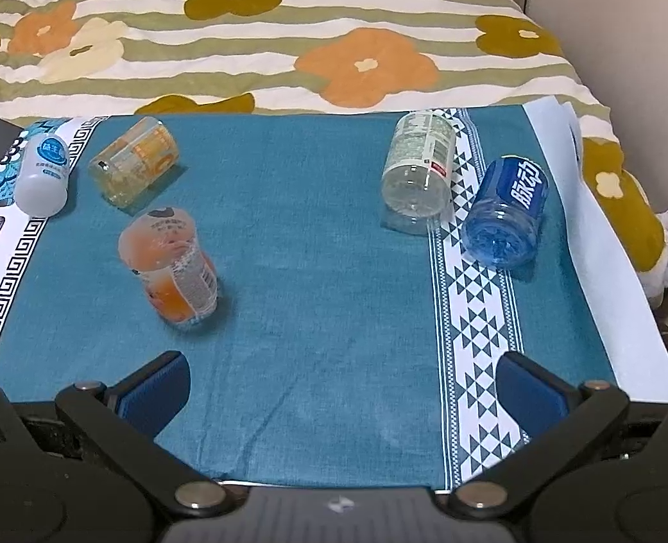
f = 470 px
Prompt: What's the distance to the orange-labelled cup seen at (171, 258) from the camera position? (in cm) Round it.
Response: 31 cm

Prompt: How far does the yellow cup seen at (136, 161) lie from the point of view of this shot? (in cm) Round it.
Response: 43 cm

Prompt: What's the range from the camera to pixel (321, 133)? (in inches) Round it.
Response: 20 in

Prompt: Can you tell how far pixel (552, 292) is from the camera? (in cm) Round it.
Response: 39 cm

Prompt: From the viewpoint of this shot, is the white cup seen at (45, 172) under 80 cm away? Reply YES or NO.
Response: YES

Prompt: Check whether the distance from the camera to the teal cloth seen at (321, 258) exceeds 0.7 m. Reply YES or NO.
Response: NO

